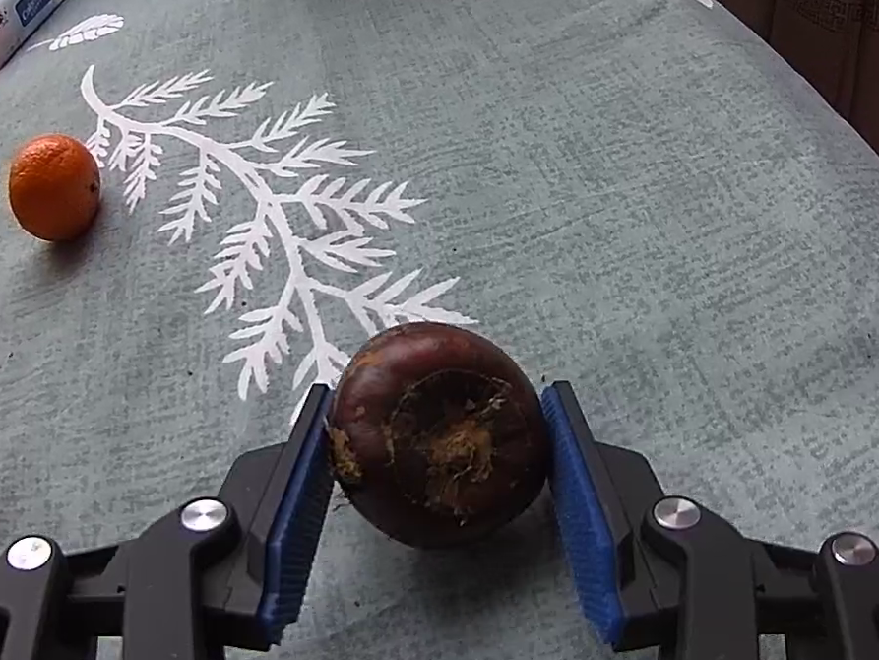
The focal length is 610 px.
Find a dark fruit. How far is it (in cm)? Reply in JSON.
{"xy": [437, 428], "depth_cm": 10.1}
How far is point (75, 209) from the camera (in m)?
0.194
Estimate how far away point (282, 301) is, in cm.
16.6
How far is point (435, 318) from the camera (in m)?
0.156
